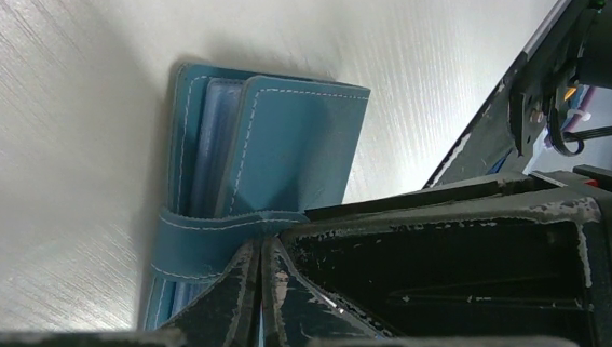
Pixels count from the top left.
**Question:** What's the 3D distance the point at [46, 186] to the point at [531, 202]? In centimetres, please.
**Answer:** About 12.1 cm, straight-line.

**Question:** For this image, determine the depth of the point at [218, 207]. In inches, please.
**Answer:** Roughly 5.3 in.

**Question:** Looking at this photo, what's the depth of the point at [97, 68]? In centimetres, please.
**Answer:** About 11.0 cm from the camera.

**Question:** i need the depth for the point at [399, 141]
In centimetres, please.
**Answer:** That's 23.7 cm.

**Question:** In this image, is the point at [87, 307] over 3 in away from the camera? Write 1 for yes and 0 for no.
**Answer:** 1

